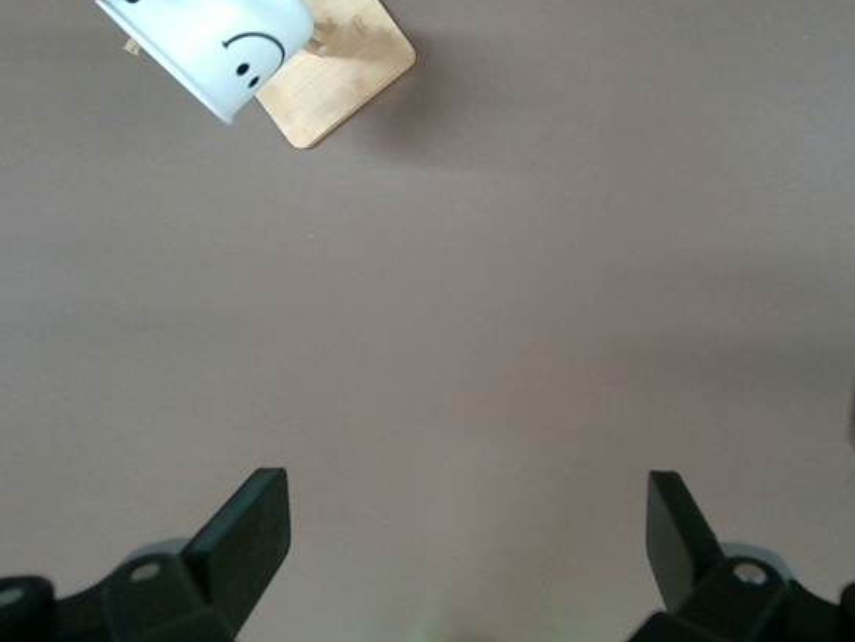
From the hand camera, give the cup at pixel column 206, row 25's vertical offset from the gripper centerline. (Unit: cm) Answer: Just 18.4 cm up.
Estimate how much forward motion is left before the fingertips come level with the cup at pixel column 206, row 25. (Unit: cm) Answer: 18.6 cm from the fingertips.
Would the gripper have to move left or right to meet the cup at pixel column 206, row 25? Answer: Easy: left.
